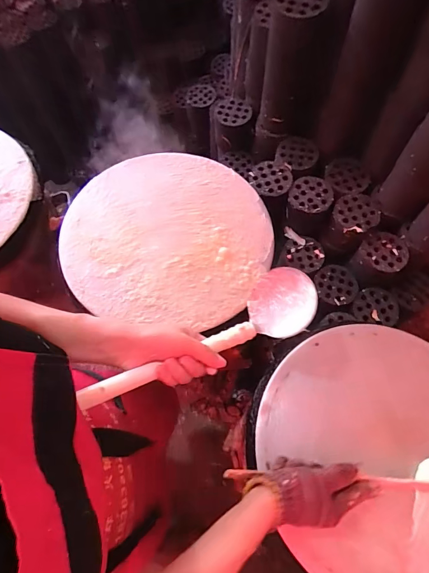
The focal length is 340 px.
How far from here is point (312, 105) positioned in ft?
2.528

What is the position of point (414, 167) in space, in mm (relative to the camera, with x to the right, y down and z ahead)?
(378, -224, 652)

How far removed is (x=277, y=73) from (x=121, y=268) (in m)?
0.534

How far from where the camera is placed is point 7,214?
2.100 feet

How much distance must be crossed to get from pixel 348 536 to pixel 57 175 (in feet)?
5.404

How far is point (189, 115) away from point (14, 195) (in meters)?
0.703

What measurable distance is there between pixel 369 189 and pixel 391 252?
6.11 inches

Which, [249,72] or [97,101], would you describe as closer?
[97,101]

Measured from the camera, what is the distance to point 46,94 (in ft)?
3.831

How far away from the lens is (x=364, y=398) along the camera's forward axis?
503 millimetres

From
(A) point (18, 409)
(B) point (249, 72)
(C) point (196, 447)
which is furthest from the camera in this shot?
(C) point (196, 447)

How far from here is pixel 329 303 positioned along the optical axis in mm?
778

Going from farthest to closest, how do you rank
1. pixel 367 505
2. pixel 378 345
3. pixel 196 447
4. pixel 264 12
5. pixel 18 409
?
1. pixel 196 447
2. pixel 264 12
3. pixel 378 345
4. pixel 367 505
5. pixel 18 409

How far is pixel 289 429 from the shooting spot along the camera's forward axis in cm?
50.2

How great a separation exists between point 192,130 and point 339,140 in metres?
0.557

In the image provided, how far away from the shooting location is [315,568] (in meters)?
0.440

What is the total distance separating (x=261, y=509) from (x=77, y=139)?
4.568 feet

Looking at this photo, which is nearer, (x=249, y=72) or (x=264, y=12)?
(x=264, y=12)

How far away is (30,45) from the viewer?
1.077 metres

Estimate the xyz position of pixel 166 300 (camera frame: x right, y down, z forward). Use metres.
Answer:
(-0.078, 0.023, 0.563)

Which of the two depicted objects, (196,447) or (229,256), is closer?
(229,256)

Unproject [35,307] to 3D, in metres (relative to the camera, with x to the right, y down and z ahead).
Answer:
(-0.199, 0.023, 0.383)

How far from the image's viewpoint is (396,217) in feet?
2.509
